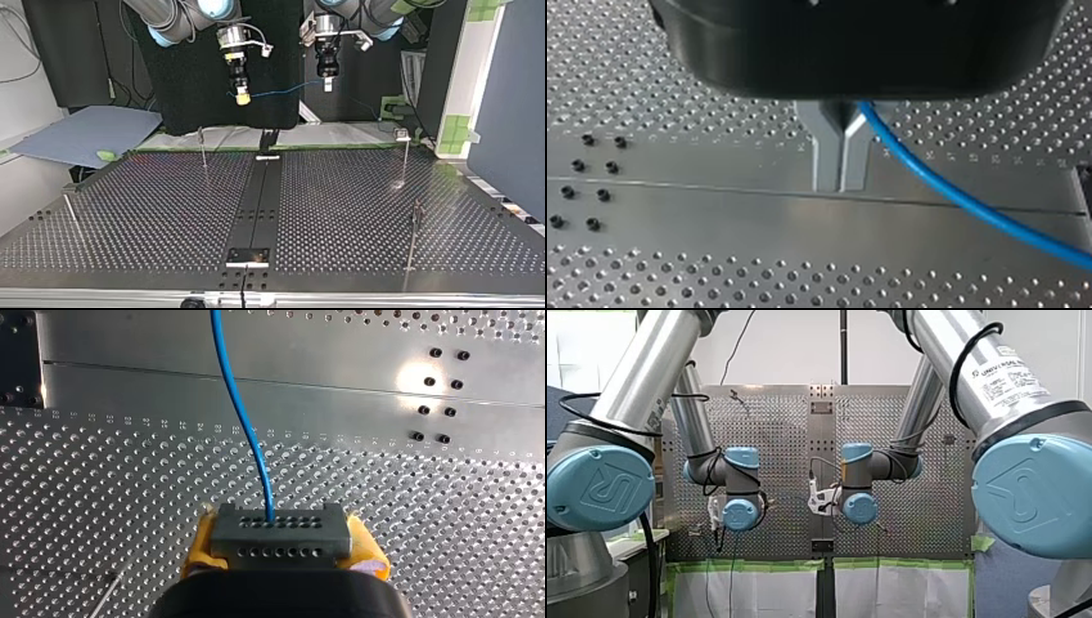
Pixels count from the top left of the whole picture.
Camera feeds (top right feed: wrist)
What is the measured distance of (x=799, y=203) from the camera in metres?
0.536

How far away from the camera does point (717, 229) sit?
1.686 ft

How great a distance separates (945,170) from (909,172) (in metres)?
0.034

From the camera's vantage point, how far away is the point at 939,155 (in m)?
0.578

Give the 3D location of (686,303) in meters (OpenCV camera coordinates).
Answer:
(-0.101, 0.113, 0.470)

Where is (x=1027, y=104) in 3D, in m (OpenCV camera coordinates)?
(0.207, -0.049, 0.626)

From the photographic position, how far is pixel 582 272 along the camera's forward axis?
48.2 centimetres

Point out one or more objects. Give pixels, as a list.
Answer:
- cable [1009, 223]

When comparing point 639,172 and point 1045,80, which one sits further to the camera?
point 1045,80

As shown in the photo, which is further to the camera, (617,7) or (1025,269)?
(617,7)

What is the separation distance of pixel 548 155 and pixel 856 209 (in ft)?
0.923

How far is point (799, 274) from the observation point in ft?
1.611

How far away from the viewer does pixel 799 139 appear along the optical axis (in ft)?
1.908

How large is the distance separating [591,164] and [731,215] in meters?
0.140

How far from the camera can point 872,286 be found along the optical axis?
487 millimetres

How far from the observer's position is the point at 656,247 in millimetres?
499

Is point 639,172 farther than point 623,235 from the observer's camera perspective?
Yes

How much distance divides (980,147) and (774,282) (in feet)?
0.778
